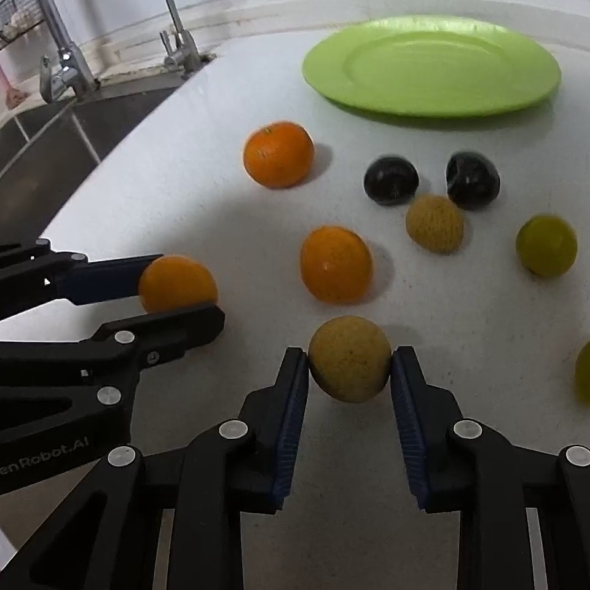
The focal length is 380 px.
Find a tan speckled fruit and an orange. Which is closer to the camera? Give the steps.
Tan speckled fruit: at (348, 348), depth ~ 11.2 cm
Orange: at (335, 256), depth ~ 14.8 cm
Depths: 11.2 < 14.8
Closer to the camera: tan speckled fruit
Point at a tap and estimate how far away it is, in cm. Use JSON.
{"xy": [181, 48], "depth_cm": 38.4}
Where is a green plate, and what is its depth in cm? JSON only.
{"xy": [399, 64], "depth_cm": 29.7}
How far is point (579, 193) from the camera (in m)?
0.187
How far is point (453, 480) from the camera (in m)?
0.064
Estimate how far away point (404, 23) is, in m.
0.339
